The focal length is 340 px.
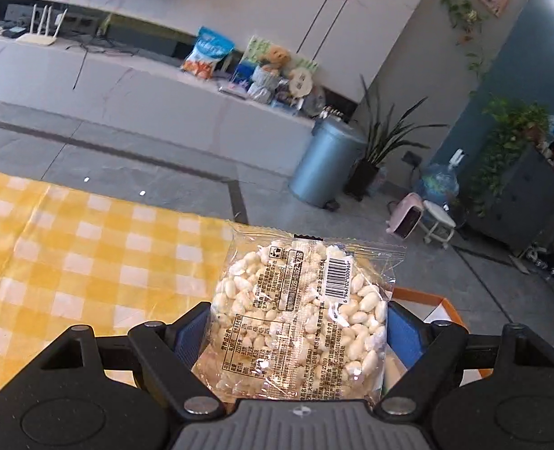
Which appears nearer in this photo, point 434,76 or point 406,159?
point 434,76

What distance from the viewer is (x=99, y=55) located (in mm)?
1200

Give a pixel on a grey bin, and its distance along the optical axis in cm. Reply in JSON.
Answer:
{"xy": [326, 166], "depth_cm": 153.0}

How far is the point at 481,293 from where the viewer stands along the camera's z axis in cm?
171.0

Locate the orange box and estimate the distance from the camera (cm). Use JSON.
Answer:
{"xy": [434, 301], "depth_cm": 34.0}

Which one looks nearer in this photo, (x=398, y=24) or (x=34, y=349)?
(x=34, y=349)

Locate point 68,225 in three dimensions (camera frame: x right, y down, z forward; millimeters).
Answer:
(-241, 0, 336)

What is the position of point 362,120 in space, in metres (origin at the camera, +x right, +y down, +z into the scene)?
(0.513, -0.637, 1.927)

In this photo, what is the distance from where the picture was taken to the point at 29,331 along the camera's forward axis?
0.725ft

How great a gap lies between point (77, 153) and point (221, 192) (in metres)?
0.62

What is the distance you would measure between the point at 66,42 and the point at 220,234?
1.47 m

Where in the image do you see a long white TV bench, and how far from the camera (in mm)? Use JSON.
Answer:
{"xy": [119, 85], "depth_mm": 1276}

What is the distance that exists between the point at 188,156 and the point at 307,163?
0.55 metres

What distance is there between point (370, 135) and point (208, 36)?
1044 millimetres

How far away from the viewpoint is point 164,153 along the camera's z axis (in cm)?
140.6

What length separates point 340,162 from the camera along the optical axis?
1.51 m

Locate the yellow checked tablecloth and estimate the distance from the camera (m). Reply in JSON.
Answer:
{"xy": [52, 269], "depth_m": 0.282}

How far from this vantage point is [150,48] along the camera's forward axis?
4.718 ft

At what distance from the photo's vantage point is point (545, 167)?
2.12 m

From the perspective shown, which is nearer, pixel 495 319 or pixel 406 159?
pixel 495 319

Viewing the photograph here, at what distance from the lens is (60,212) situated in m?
0.34
